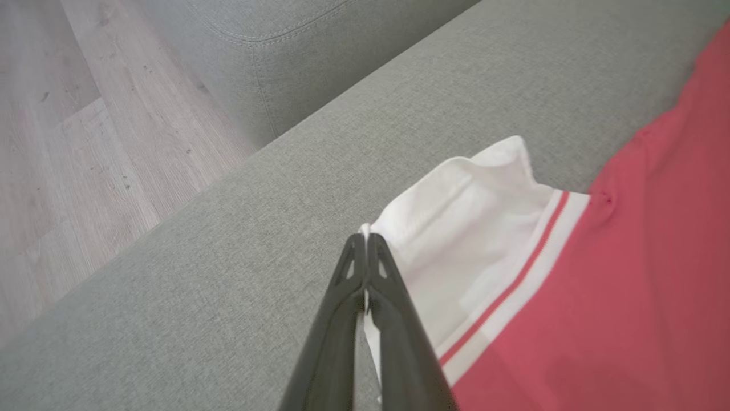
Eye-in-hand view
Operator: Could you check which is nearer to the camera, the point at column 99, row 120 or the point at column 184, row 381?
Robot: The point at column 184, row 381
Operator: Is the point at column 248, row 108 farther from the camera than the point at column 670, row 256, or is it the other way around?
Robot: The point at column 248, row 108
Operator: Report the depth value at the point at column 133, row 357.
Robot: 16.5 cm
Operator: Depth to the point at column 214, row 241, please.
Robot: 19.0 cm
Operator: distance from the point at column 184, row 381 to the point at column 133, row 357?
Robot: 4.1 cm
